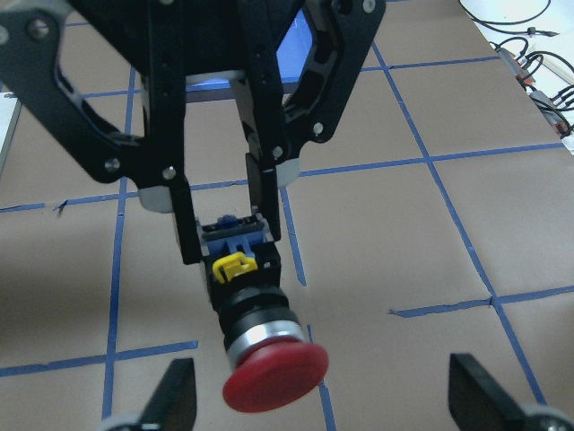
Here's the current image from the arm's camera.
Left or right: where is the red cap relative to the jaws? Left.
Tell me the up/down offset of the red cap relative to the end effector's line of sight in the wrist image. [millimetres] Down by 9 millimetres.
